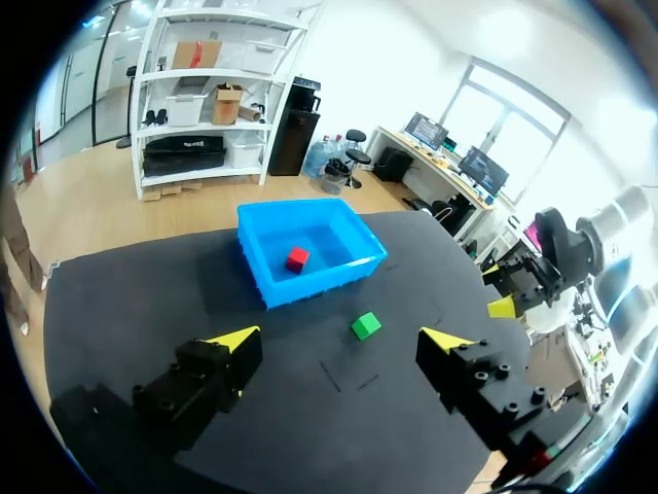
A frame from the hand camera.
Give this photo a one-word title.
Sorting
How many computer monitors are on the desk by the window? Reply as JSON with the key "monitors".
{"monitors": 2}
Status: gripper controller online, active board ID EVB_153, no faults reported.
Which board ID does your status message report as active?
EVB_153
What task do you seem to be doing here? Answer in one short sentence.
I seem to be putting small coloured blocks into a bin.
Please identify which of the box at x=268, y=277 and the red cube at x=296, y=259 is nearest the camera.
box
